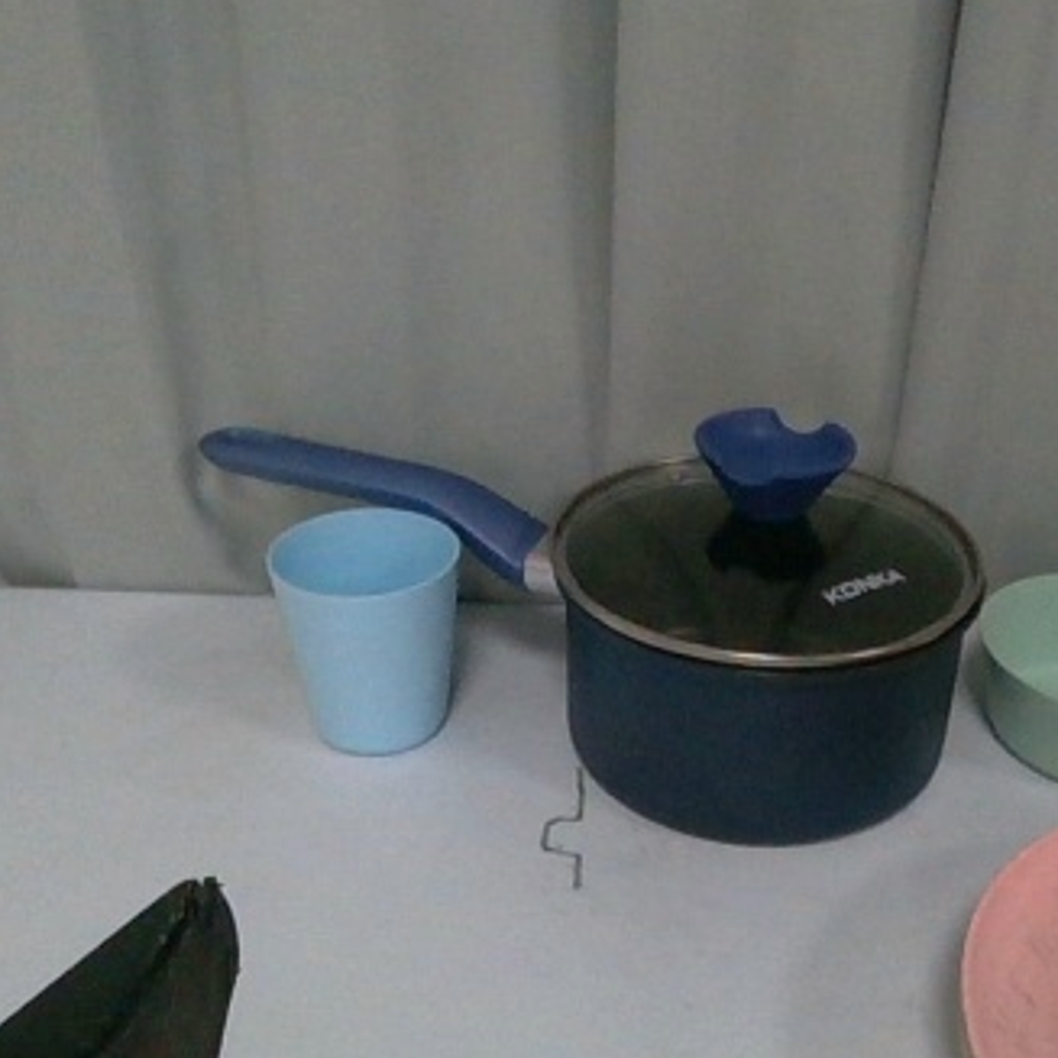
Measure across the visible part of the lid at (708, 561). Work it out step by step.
True span ≈ 16.6 cm
Edges: (553, 549), (982, 584)
Span in pixels = √((982 − 553)² + (584 − 549)²) = 430 px
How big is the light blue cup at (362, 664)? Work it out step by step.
True span ≈ 10.2 cm
Edges: (362, 509), (362, 752)
Span in pixels = 752 − 509 = 243 px
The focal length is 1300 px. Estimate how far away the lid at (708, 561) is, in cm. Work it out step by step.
Distance = focal length × true span / span in pixels = 1300 × 16.6 / 430 = 50.2 cm
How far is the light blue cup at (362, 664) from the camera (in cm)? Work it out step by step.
Distance = focal length × true span / span in pixels = 1300 × 10.2 / 243 = 54.6 cm
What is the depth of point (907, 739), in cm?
49.1
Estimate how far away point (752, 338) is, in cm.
55.0
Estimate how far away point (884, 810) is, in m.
0.51
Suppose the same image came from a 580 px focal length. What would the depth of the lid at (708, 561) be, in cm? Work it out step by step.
Distance = focal length × true span / span in pixels = 580 × 16.6 / 430 = 22.4 cm
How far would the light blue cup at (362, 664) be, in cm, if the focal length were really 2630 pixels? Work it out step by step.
Distance = focal length × true span / span in pixels = 2630 × 10.2 / 243 = 110.4 cm
